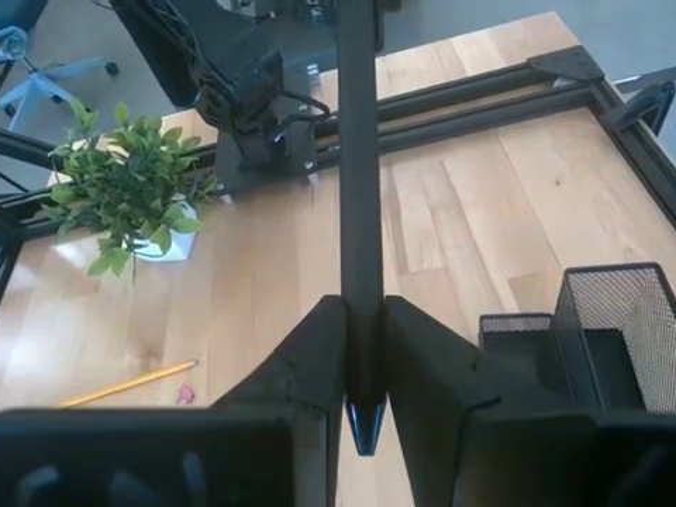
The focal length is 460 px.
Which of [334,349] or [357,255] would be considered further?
[357,255]

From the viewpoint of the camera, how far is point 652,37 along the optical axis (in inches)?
75.05

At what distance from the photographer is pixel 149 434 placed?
0.111ft

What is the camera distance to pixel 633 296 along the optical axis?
31.8 centimetres

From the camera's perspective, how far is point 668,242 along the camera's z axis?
0.398 metres

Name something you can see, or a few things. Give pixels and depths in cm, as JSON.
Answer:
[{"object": "black pen", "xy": [357, 211], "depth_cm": 11.0}]

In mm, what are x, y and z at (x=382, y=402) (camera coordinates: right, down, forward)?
(10, 33, 101)

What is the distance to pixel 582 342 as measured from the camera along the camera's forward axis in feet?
0.956

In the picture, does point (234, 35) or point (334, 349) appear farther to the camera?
point (234, 35)

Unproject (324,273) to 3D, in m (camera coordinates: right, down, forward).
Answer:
(-0.014, 0.020, 0.459)

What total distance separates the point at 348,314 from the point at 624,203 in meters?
0.424

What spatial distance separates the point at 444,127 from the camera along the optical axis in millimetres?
525

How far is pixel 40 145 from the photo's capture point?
49.1 centimetres

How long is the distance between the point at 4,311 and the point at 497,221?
0.576 metres

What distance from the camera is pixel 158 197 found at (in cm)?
44.2

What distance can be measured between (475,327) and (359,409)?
0.314m

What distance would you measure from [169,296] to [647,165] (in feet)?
1.618

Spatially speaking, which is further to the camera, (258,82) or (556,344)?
(258,82)
